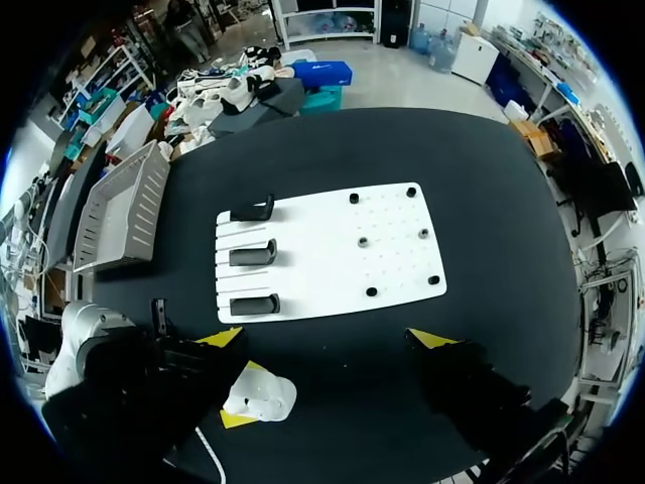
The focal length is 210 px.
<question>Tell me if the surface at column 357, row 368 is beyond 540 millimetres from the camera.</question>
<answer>No</answer>
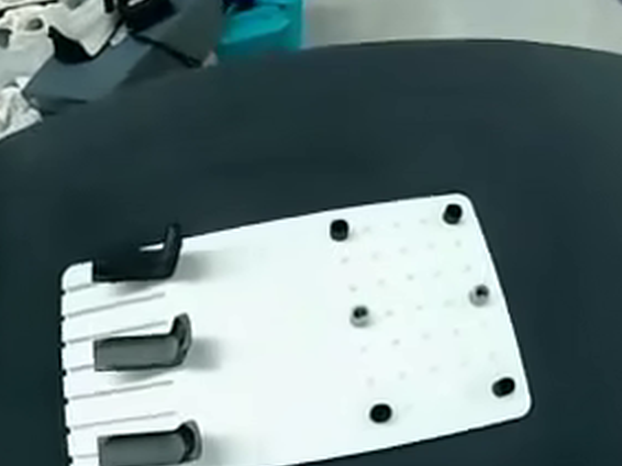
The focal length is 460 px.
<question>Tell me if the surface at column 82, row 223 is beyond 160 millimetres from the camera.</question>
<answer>Yes</answer>
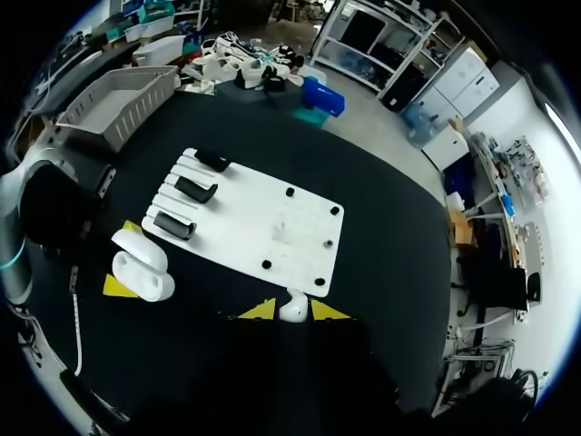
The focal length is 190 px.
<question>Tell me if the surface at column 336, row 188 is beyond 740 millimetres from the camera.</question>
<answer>No</answer>
